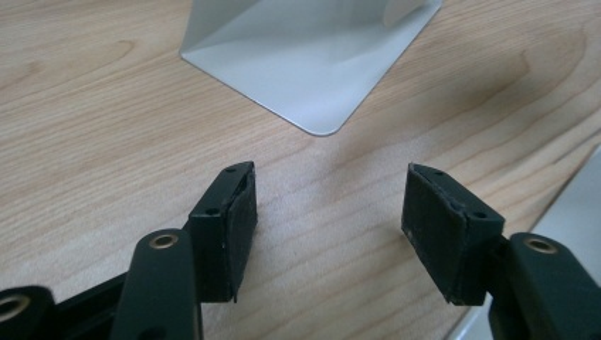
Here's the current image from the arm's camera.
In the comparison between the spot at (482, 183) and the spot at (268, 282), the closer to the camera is the spot at (268, 282).
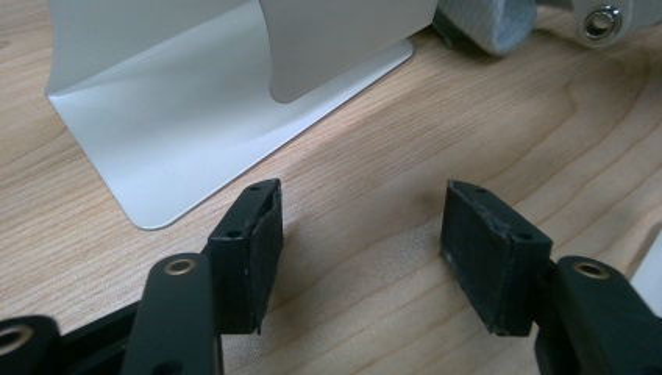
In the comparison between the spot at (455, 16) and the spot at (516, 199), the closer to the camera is the spot at (516, 199).
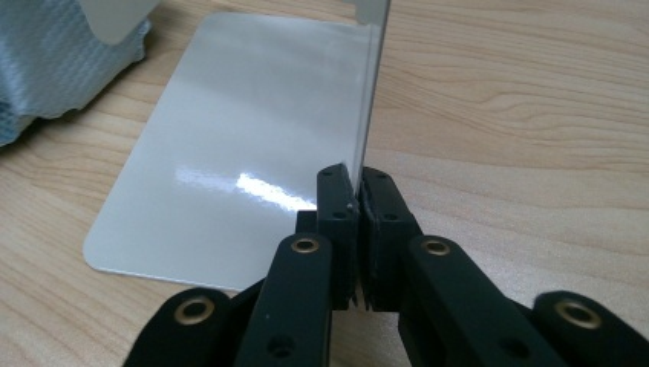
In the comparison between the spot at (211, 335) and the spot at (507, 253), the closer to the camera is the spot at (211, 335).
